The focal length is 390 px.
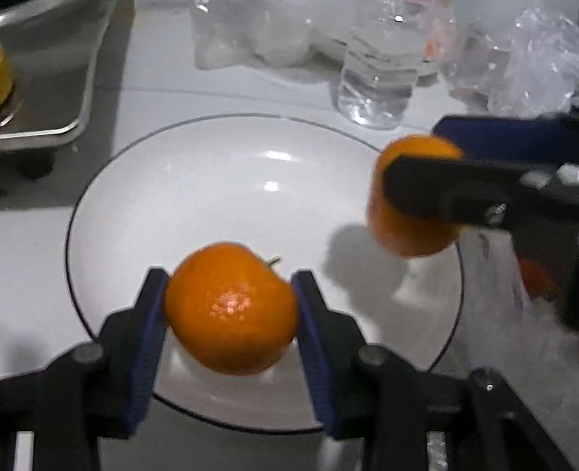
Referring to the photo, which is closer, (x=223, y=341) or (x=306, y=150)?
(x=223, y=341)

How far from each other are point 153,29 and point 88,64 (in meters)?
0.299

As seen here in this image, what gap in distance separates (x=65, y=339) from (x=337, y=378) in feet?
0.403

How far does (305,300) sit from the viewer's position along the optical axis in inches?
4.15

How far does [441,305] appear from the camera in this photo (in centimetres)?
15.7

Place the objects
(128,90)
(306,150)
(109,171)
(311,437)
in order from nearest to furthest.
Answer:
(311,437), (109,171), (306,150), (128,90)

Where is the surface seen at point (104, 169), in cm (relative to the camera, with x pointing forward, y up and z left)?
(16.9, 3.0, 8.8)

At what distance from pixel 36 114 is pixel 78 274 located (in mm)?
76

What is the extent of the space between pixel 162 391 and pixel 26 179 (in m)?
0.170

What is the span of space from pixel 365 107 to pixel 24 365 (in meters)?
0.279

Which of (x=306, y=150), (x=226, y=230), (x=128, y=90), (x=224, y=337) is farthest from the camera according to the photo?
(x=128, y=90)

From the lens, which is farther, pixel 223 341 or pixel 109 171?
pixel 109 171

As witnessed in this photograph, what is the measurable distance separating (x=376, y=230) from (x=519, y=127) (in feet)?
0.214

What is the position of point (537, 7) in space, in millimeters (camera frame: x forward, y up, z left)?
(241, 181, -227)

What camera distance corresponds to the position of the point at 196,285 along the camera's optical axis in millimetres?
97

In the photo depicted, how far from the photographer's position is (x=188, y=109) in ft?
0.909

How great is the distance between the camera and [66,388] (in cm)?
6.2

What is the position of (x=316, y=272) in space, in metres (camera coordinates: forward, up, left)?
(0.186, -0.018, -0.013)

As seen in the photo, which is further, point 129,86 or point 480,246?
point 129,86

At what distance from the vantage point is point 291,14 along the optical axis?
11.23 inches

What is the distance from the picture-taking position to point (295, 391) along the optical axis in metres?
0.137

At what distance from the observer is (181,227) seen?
0.613ft

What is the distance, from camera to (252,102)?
29.8cm
